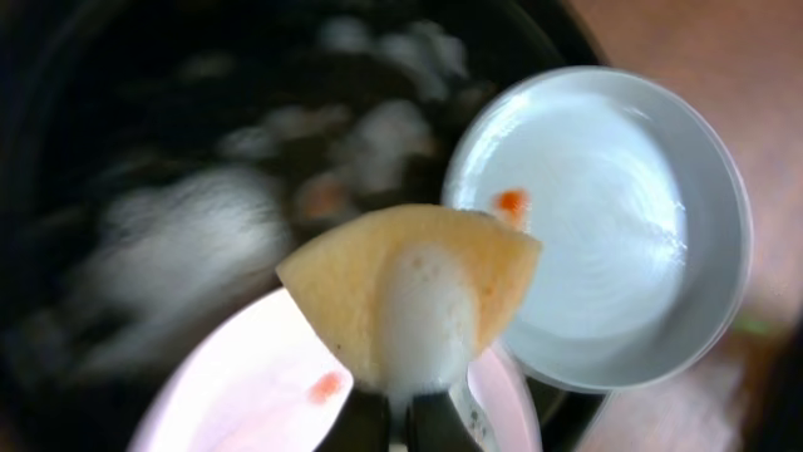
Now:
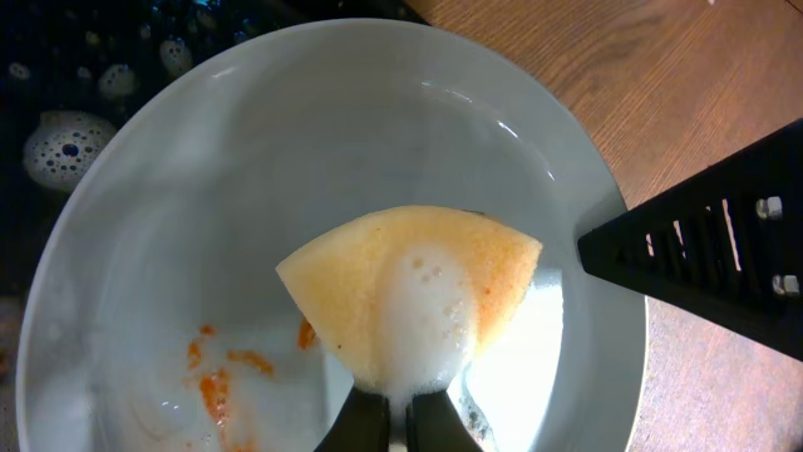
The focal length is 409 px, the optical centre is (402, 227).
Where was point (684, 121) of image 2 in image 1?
out of view
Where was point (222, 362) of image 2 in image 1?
[406, 140]
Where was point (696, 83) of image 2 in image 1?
out of view
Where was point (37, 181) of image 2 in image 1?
[319, 51]
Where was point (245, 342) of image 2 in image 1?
[416, 131]
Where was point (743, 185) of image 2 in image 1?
moved
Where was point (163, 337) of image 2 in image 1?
[379, 126]
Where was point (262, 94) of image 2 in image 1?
out of view
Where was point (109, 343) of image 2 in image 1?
[358, 126]
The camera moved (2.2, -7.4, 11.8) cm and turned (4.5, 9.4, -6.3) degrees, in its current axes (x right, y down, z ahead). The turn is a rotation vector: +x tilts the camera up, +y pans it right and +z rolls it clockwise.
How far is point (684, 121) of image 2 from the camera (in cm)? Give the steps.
Same point in image 1: out of view, so can't triangulate
Estimated depth: about 27.2 cm
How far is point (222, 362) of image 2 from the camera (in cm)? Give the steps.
Same point in image 1: (406, 140)
Lens distortion: small
Without the rotation = (406, 140) rotated by (-4.5, -9.4, 6.3) degrees = (347, 170)
Shift in y = 170 - 362 = -192 px
Pixels from centre = 170 - 227 = -57 px
Depth = (focal length * move down - pixels from centre * move ahead) / shift = (409 * (-7.4) - (-57) * 11.8) / (-192) = (-3026.6 - (-672.6)) / (-192) = -2354 / (-192) = 12.3 cm
